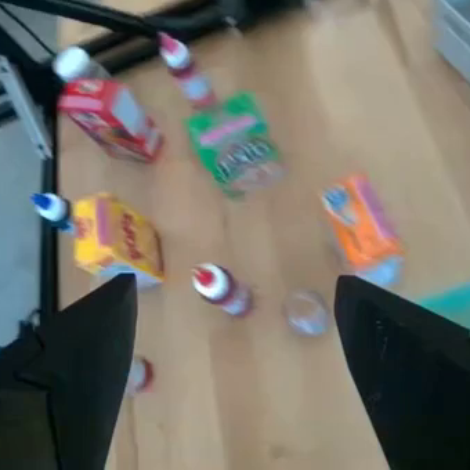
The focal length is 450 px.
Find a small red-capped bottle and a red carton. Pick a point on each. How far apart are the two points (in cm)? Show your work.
Small red-capped bottle: pixel (220, 289), depth ≈ 39.9 cm
Red carton: pixel (97, 102), depth ≈ 49.9 cm
Gap across the image ≈ 23.2 cm
Depth gap = 49.9 - 39.9 = 10.0 cm
Total distance = sqrt(gap across the image^2 + depth gap^2) = sqrt(23.2^2 + 10.0^2) = 25.3 cm
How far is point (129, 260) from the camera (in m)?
0.449
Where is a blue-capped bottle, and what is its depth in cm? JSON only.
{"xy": [51, 206], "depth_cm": 50.3}
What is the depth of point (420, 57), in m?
0.514
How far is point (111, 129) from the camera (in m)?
0.536
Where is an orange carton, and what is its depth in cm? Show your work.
Location: (368, 242)
Opposite edges: (338, 245), (387, 221)
Size in the image = sqrt((387 - 338)^2 + (245 - 221)^2) = 55 px
Real size ≈ 4.1 cm
Depth = focal length * real size / size in the image = 450 * 4.1 / 55 = 33.5 cm
